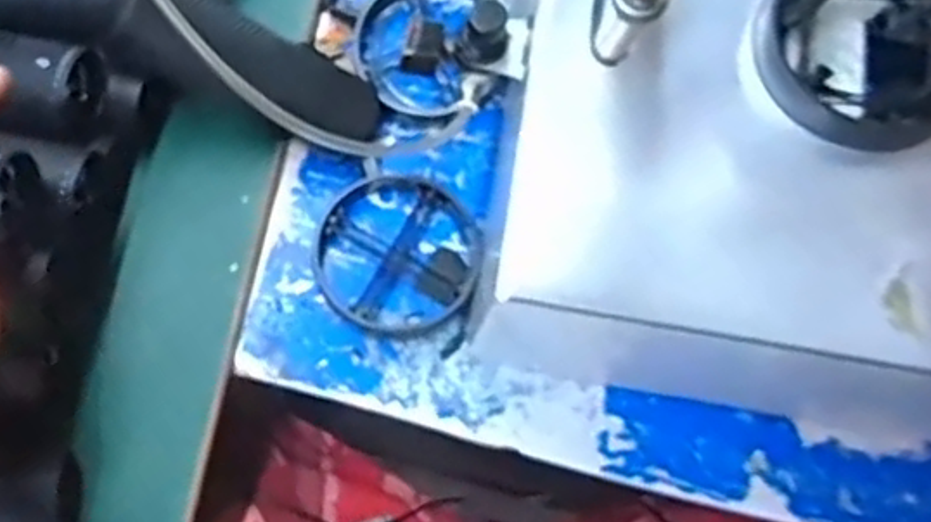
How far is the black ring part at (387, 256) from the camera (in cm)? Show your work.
Edge pixels: (311, 256), (484, 256)
Physical size ≈ 10.5 cm
Apparent size = 484 - 311 = 173 px
Focal length ≈ 1000 px
Distance = focal length × physical size / apparent size = 1000 × 10.5 / 173 = 60.7 cm
